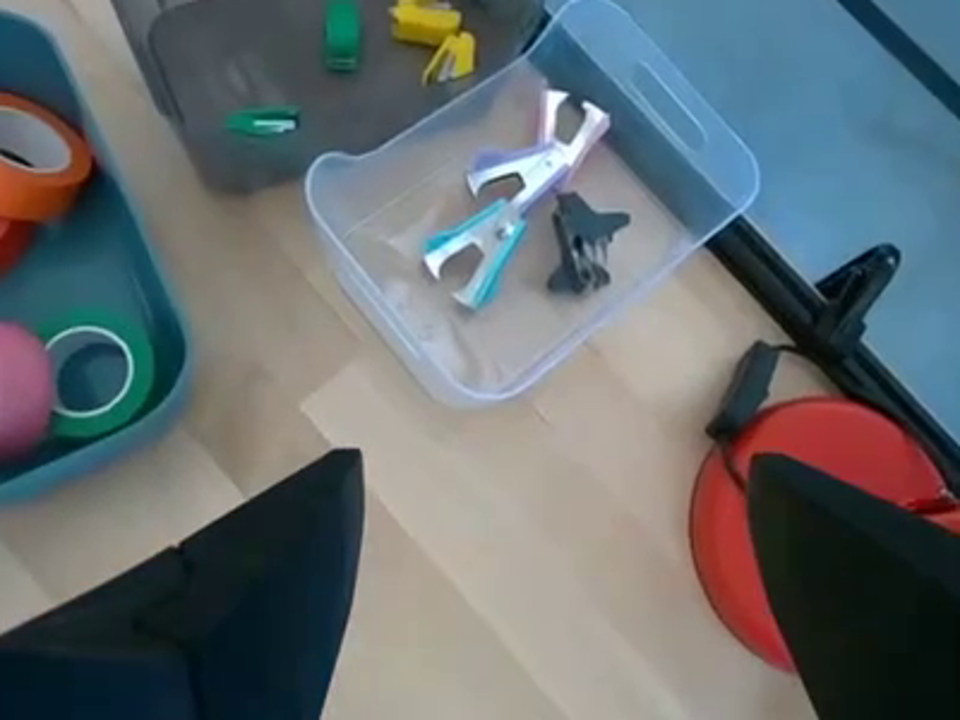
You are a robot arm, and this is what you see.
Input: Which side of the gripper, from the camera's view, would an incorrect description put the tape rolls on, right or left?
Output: Right
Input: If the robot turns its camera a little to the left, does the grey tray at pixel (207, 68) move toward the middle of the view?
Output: Yes
